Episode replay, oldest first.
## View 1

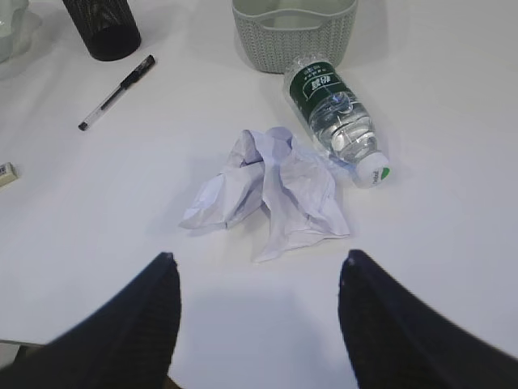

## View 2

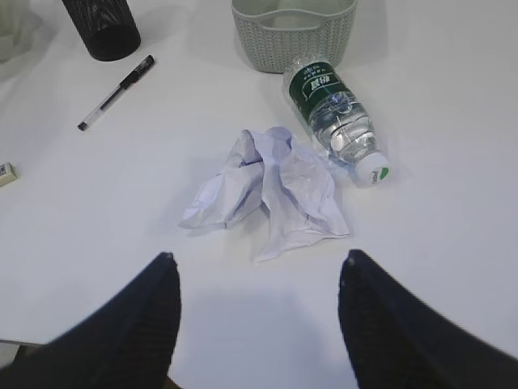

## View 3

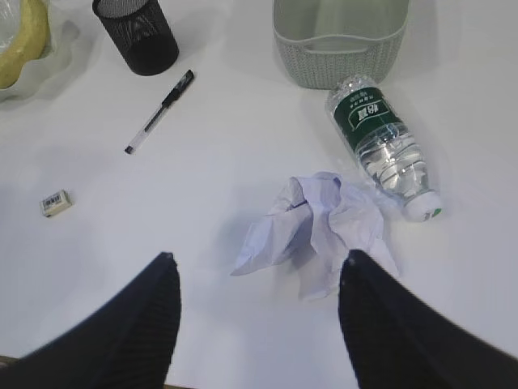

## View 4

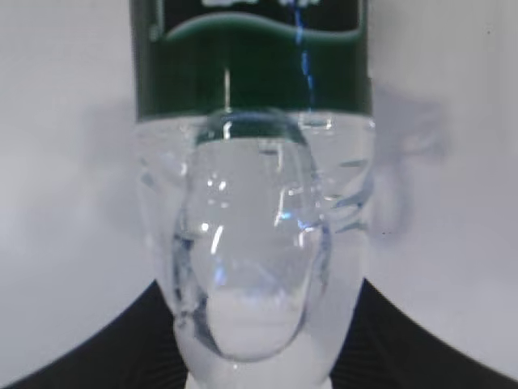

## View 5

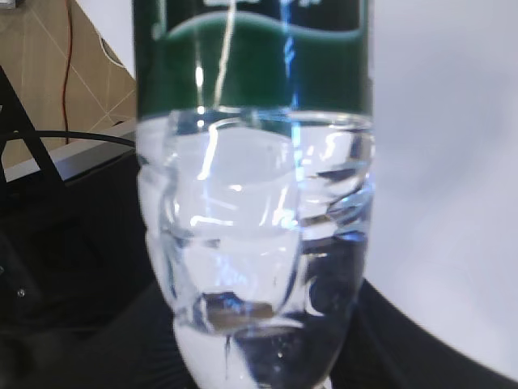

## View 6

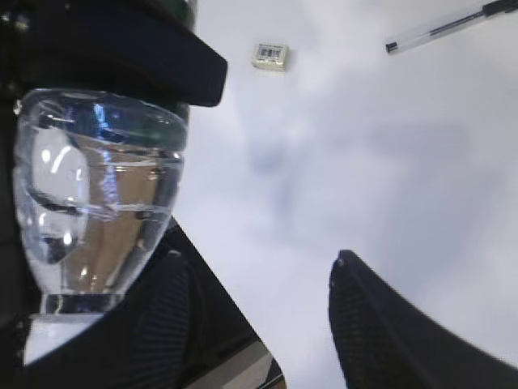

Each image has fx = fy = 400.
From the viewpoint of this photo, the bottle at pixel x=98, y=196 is 0.130 meters away.
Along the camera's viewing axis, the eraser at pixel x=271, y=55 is 0.380 meters out.
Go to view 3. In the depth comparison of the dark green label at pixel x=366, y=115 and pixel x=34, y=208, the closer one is the dark green label at pixel x=366, y=115.
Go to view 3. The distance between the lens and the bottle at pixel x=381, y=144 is 0.400 meters.
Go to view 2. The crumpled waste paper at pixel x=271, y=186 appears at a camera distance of 0.366 meters.
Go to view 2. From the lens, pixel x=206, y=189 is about 0.367 meters away.
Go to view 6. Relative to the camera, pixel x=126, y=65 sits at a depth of 0.122 meters.
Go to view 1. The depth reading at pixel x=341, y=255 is 0.375 meters.
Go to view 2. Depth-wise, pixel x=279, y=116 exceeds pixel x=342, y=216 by 0.088 meters.
